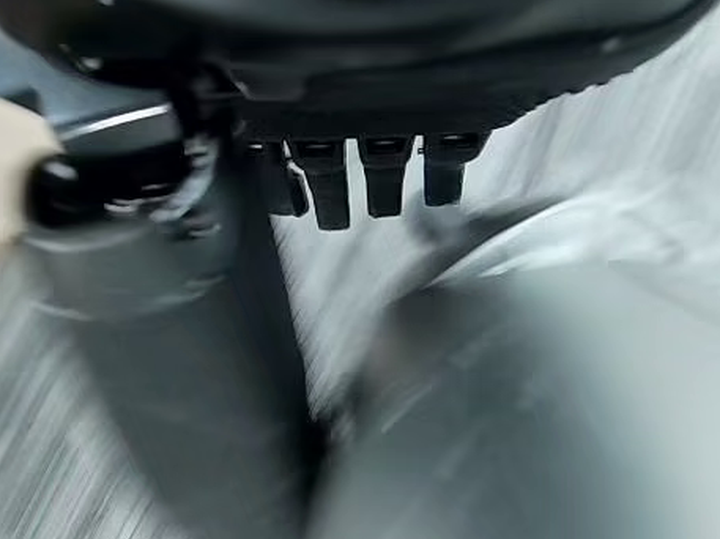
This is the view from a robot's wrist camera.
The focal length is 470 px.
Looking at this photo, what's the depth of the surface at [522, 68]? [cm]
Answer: 5.0
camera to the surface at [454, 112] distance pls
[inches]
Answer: 2.3
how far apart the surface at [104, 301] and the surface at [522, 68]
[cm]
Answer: 5.6
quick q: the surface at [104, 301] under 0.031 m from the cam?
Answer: no
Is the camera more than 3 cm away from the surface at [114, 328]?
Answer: yes
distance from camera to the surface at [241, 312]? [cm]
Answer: 6.7
